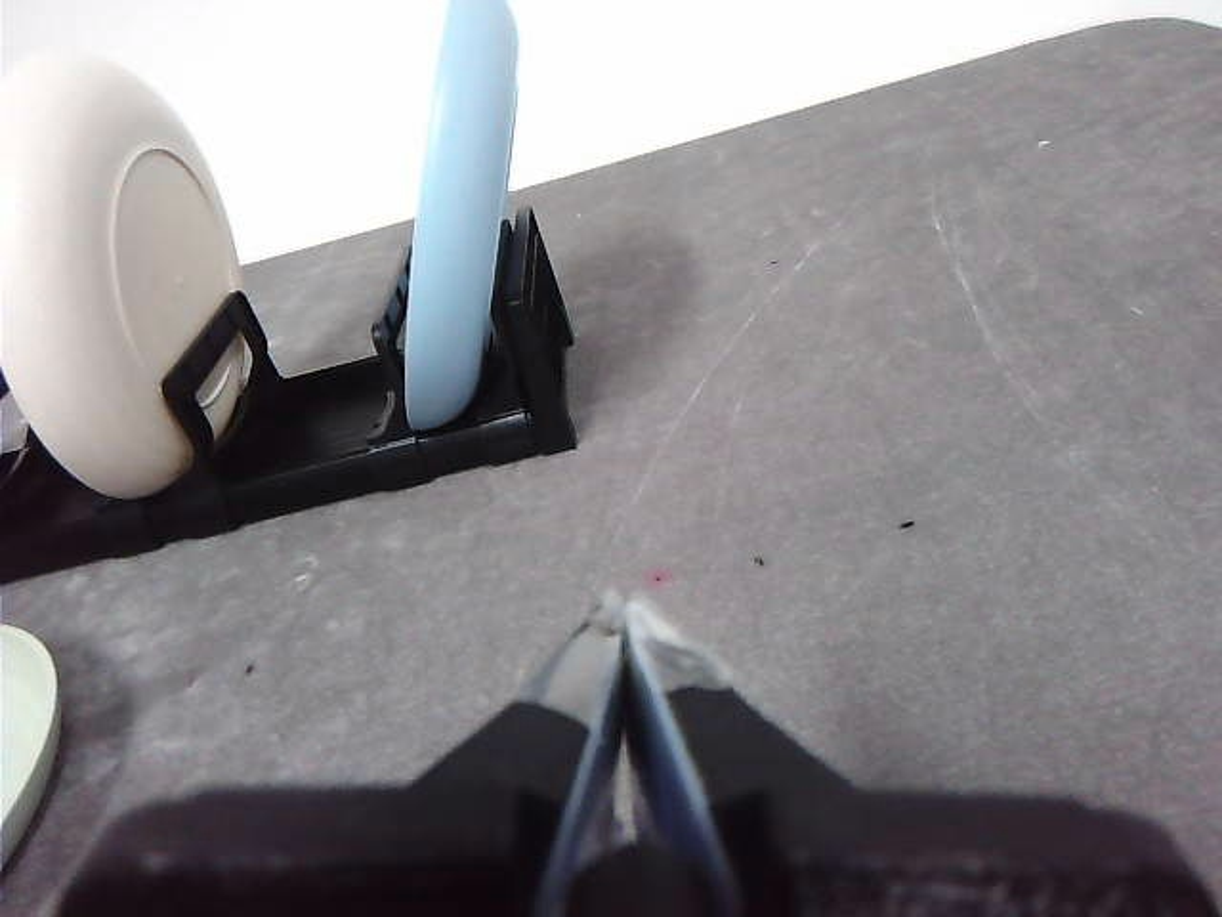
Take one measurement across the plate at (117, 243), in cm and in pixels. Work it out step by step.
Actual size ≈ 17.9 cm
Edges: (120, 69), (120, 495)
Apparent size = 495 - 69 = 426 px
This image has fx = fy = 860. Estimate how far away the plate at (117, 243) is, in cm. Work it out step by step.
Depth = focal length × actual size / apparent size = 860 × 17.9 / 426 = 36.1 cm
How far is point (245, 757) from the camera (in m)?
0.29
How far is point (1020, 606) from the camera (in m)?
0.26
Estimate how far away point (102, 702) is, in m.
0.33
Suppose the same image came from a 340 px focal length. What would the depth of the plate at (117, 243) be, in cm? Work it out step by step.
Depth = focal length × actual size / apparent size = 340 × 17.9 / 426 = 14.3 cm
